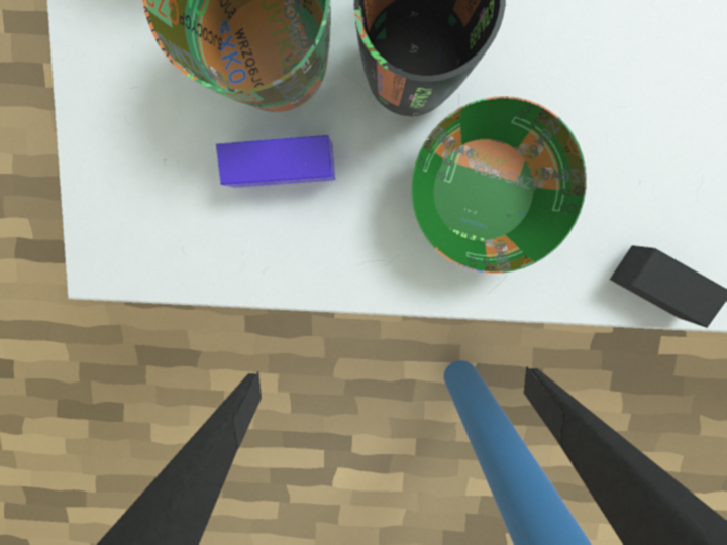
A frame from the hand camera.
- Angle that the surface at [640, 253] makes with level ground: 90 deg
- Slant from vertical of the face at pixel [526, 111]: 26 deg
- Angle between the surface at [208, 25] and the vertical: 9 deg
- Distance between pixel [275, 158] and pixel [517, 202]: 16.7 cm
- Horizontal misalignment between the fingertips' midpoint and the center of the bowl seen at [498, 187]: 10.8 cm
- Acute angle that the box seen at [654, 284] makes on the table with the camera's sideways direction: 28 deg
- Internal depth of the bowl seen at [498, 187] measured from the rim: 3.2 cm
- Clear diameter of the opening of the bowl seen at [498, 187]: 10.4 cm
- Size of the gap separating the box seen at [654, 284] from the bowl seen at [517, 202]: 6.3 cm
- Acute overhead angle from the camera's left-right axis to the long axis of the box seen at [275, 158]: 4 deg
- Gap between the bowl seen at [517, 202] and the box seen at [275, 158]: 5.2 cm
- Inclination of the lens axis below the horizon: 81 deg
